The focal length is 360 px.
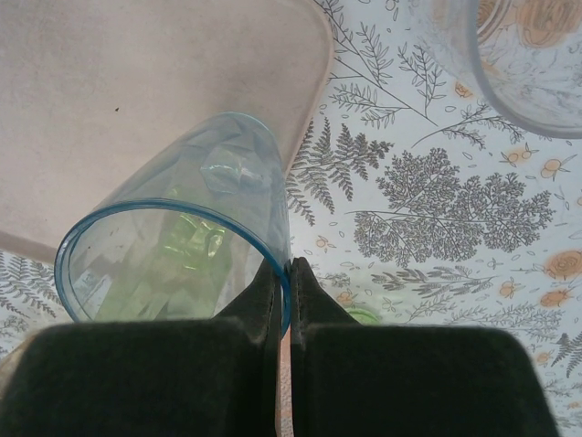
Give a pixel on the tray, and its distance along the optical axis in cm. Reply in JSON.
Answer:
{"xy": [135, 99], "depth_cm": 25.0}

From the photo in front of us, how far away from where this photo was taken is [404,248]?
0.999ft

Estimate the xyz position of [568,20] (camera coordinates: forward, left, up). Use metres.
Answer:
(0.215, -0.168, 0.120)

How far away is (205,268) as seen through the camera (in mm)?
181

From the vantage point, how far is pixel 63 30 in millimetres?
230

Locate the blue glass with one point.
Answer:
(182, 246)

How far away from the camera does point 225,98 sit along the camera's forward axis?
9.68 inches

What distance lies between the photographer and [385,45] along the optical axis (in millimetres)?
227

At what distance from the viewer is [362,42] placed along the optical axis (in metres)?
0.227

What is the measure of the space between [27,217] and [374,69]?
0.304 metres

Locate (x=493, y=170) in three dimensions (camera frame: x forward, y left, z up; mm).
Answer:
(265, -151, 36)

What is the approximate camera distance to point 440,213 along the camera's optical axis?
0.937ft

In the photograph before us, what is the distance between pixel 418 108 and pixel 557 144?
105 millimetres

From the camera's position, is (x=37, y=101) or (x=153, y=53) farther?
(x=37, y=101)

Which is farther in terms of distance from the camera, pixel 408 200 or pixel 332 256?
pixel 332 256

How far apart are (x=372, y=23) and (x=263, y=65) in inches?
2.87

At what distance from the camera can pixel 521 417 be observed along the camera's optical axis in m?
0.030

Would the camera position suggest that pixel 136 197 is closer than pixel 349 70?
Yes

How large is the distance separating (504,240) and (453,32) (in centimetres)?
17.2
